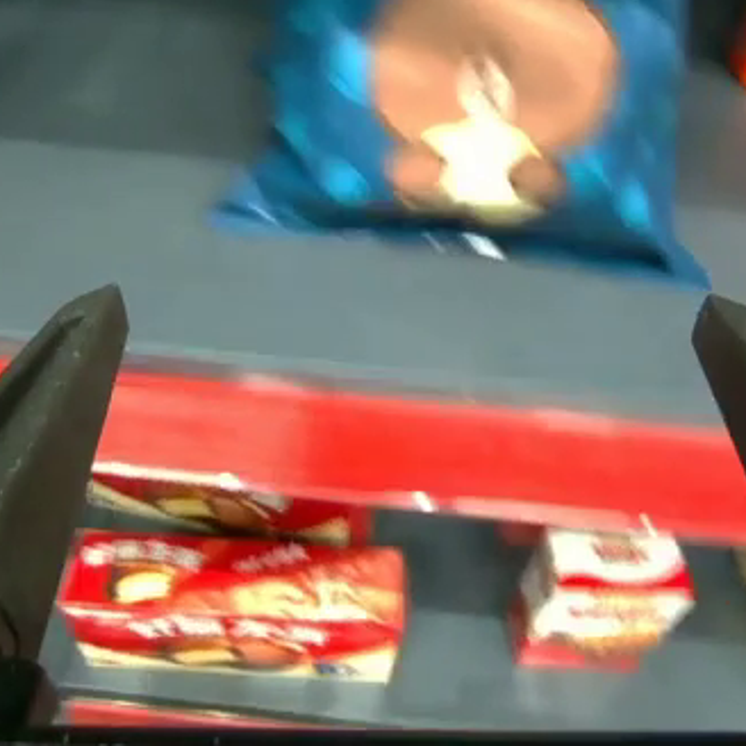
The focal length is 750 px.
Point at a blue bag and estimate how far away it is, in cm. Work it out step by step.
Pixel: (474, 67)
Endpoints: (272, 53), (676, 104)
Span in the image = sqrt((676 - 272)^2 + (104 - 53)^2) = 407 px
Physical span ≈ 16.4 cm
Depth = focal length * physical span / span in the image = 750 * 16.4 / 407 = 30.2 cm
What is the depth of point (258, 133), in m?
0.374
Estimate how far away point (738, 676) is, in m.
0.628
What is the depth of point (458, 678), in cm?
61.0
